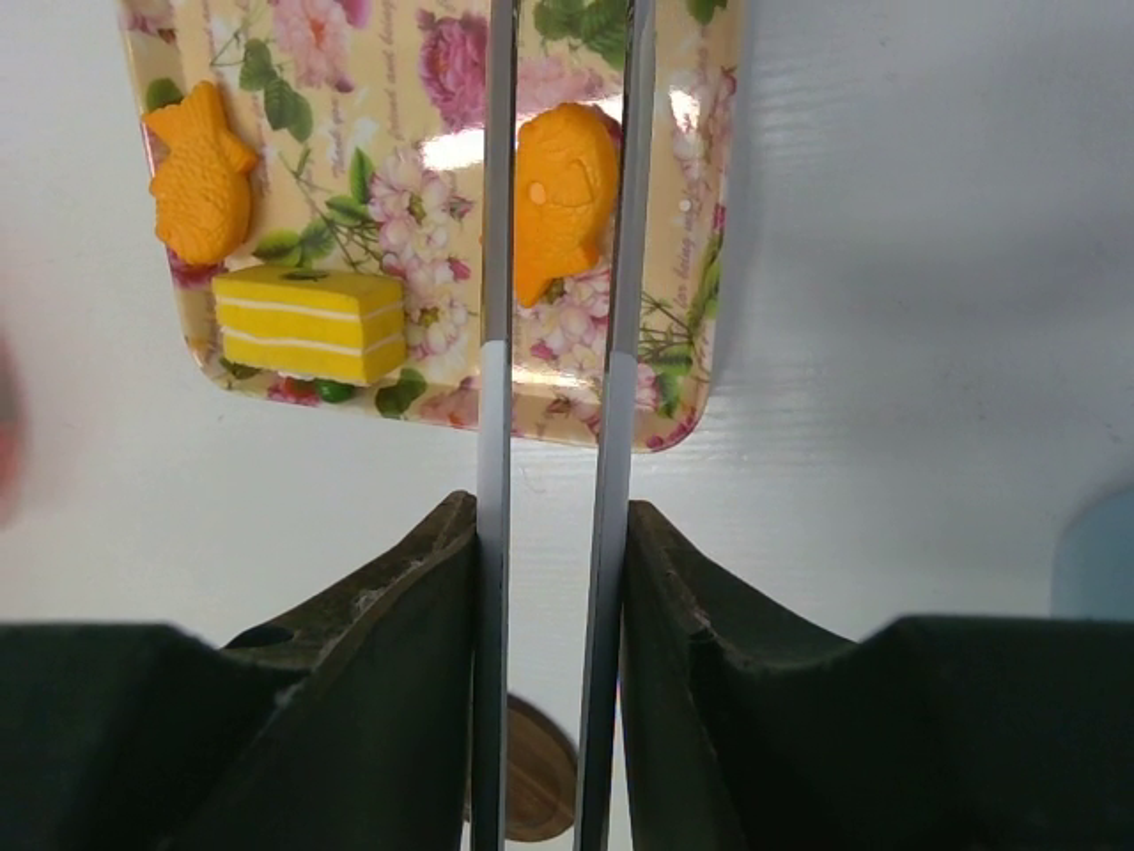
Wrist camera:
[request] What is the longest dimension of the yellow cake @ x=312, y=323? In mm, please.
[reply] 69 mm
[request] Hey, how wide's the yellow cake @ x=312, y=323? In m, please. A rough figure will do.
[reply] 0.04 m
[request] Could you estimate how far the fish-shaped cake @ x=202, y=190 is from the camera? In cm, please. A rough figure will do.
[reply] 25 cm
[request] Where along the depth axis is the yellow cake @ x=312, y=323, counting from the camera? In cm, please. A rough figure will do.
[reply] 24 cm
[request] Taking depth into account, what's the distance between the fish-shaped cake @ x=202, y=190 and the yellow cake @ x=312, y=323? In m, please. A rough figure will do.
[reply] 0.07 m
